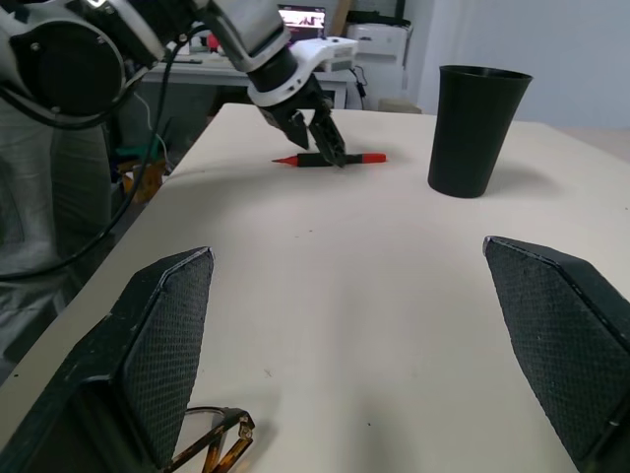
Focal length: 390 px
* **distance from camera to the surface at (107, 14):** 27 centimeters
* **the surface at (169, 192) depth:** 37 centimeters
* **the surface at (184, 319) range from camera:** 8 centimeters
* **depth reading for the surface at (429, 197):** 38 centimeters
